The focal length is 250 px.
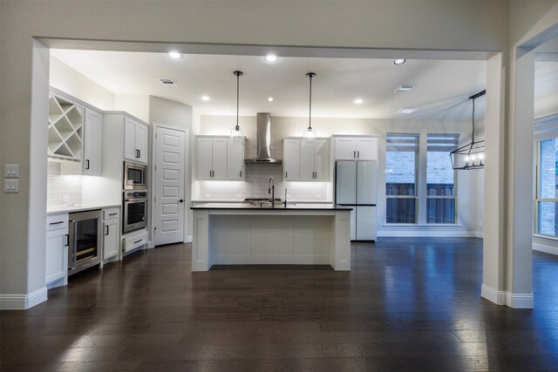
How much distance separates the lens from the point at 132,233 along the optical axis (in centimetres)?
459

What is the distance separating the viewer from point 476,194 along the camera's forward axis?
6.79 metres

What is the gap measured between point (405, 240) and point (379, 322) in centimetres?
444

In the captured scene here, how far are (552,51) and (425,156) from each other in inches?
159

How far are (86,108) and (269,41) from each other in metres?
3.15

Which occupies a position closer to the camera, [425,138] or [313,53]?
[313,53]

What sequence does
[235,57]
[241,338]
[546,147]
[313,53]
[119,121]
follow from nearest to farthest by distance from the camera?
[241,338], [313,53], [235,57], [119,121], [546,147]

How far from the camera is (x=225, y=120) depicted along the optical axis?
259 inches

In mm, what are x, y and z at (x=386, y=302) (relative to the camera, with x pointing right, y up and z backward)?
(1145, -1243, -2703)

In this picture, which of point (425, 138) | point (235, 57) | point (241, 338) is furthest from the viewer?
point (425, 138)

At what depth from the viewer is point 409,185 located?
685 centimetres

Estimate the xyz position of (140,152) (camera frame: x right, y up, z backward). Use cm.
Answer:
(-264, 65, -486)

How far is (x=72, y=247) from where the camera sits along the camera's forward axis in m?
3.28

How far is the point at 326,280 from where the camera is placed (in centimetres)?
332

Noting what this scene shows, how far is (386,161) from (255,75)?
431cm

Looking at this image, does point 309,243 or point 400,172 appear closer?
point 309,243

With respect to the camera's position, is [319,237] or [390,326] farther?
[319,237]

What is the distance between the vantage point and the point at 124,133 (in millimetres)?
4328

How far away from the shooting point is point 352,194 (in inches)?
238

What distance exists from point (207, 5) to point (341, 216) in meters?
3.05

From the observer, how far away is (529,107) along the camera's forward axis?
2.59 meters

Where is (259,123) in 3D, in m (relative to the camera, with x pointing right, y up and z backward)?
(-0.49, 1.56, -6.30)

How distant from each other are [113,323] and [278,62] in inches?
145
